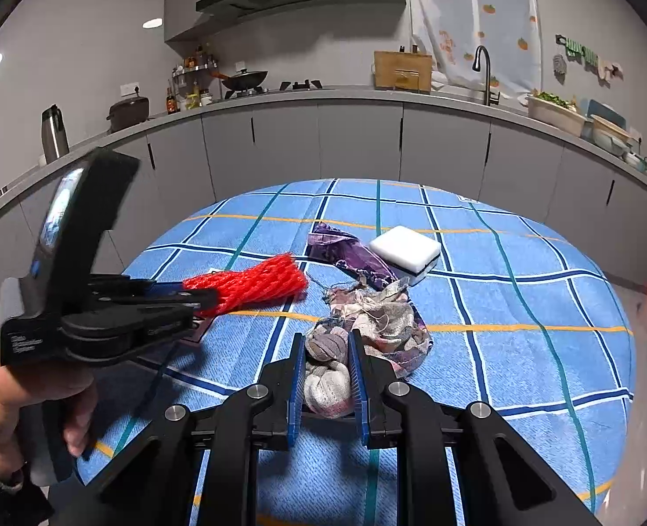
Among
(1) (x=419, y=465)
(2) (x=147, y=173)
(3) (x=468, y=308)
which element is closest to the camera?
(1) (x=419, y=465)

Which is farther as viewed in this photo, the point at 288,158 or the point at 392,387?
the point at 288,158

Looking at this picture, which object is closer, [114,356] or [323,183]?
[114,356]

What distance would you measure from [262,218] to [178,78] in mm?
2187

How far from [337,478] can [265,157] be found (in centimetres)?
159.5

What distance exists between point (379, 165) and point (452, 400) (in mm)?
1300

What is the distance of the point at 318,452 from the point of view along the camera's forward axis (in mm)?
129

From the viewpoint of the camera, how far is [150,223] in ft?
4.31

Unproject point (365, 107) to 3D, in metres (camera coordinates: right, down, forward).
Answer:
(0.202, -0.751, 1.143)

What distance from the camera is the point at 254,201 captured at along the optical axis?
0.40 m

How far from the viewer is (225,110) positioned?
137.5cm

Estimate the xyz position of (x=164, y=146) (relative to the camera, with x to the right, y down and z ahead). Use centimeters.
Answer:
(-90.7, -67.3, 126.4)

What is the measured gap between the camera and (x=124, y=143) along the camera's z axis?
99.8 centimetres

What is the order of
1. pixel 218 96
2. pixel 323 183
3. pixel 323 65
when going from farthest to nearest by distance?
1. pixel 218 96
2. pixel 323 65
3. pixel 323 183

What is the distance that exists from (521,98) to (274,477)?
2.08m

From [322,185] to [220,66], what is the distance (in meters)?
2.14

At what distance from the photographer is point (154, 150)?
120.5 centimetres

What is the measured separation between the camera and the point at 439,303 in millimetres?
227

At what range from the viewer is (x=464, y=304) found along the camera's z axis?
22.3cm

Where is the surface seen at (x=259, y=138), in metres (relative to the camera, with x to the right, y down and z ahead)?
(-0.367, -0.724, 1.428)

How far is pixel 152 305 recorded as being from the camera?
129 millimetres

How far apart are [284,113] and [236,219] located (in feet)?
3.95

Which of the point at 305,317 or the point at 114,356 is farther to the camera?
the point at 305,317
